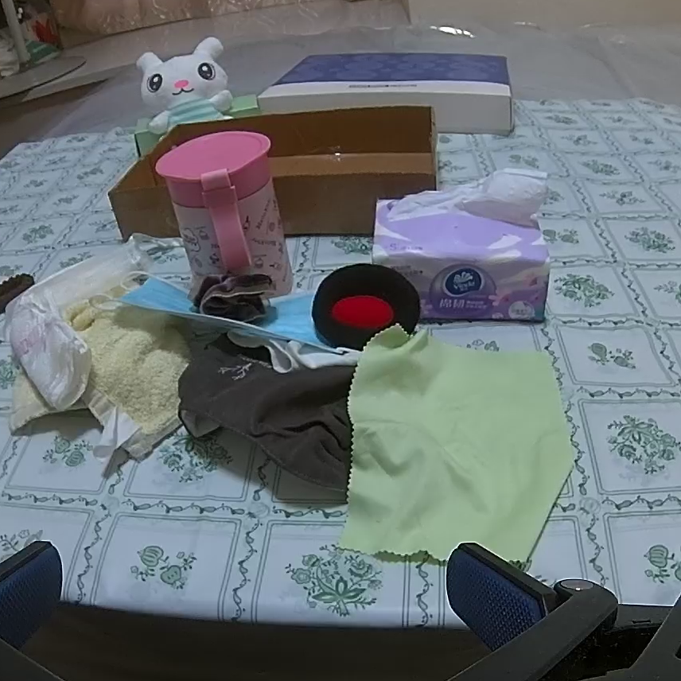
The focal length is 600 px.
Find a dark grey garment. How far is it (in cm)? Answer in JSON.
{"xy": [297, 420], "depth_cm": 36.0}
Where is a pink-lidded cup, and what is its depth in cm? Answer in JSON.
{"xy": [217, 176], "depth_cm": 41.4}
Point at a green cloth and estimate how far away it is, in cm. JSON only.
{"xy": [461, 438], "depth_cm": 36.4}
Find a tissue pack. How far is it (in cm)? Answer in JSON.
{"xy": [469, 248], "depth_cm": 40.6}
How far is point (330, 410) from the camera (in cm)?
37.2
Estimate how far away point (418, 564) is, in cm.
31.4
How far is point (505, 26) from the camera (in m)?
1.196
